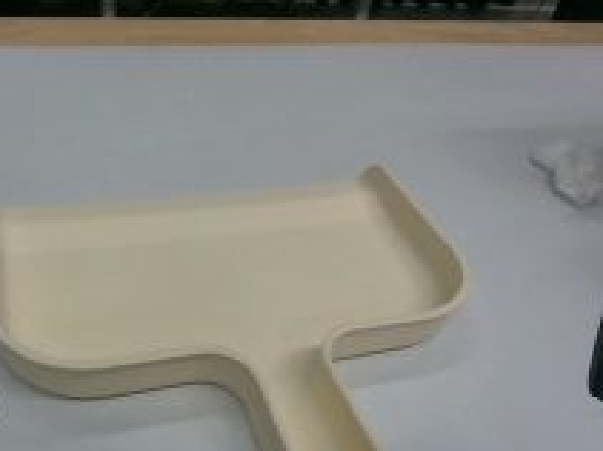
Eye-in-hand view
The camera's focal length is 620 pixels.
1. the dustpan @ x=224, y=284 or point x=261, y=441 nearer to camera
point x=261, y=441
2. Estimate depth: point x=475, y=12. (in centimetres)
~260.5 cm
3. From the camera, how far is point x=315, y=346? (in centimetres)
~22.2 cm
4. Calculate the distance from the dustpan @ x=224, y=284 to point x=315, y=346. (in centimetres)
~4.3 cm
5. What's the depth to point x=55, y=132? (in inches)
~11.9 in
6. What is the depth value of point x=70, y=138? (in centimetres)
~29.9 cm
